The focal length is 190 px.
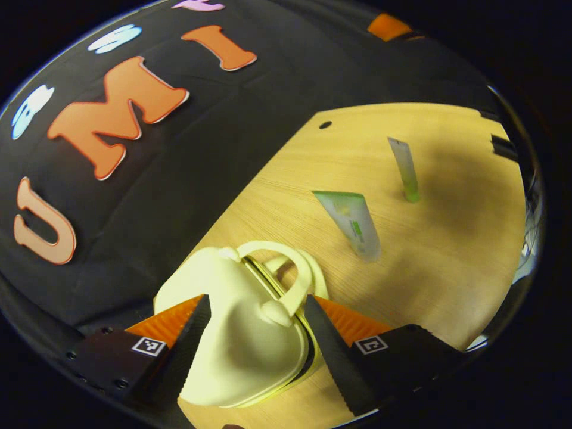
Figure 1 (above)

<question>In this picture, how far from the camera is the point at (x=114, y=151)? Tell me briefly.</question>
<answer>It's about 33.6 cm away.</answer>
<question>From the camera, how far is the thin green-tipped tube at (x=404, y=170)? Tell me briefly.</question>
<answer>The depth is 25.9 cm.</answer>
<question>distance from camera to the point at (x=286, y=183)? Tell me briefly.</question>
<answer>Maybe 58.6 cm.</answer>
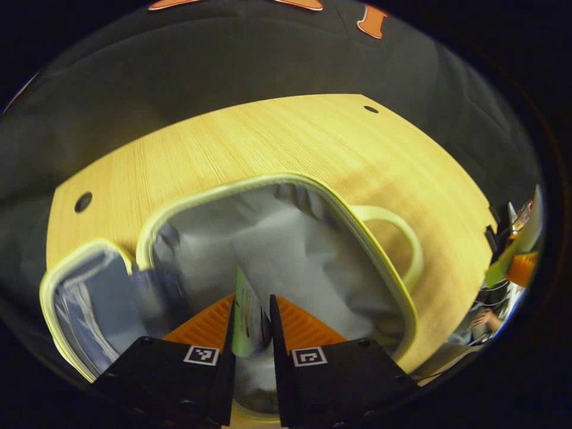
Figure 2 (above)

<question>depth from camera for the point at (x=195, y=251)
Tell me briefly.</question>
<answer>I'd estimate 23.3 cm.</answer>
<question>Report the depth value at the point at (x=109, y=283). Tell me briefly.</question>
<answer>That's 17.5 cm.</answer>
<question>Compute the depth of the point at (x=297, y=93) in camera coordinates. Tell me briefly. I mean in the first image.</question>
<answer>The point at (x=297, y=93) sits about 57.3 cm away.</answer>
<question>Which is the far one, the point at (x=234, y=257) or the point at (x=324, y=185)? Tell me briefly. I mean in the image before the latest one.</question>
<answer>The point at (x=324, y=185) is farther.</answer>
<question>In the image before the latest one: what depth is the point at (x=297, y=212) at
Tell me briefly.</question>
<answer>I'd estimate 48.4 cm.</answer>
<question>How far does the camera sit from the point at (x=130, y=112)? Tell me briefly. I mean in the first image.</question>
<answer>About 31.4 cm from the camera.</answer>
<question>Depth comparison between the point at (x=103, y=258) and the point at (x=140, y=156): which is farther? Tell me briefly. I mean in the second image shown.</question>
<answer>Probably the point at (x=140, y=156).</answer>
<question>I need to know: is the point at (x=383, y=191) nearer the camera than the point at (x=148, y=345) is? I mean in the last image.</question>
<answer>No.</answer>
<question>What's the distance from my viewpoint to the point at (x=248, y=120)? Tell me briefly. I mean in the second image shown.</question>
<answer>Approximately 44.4 cm.</answer>
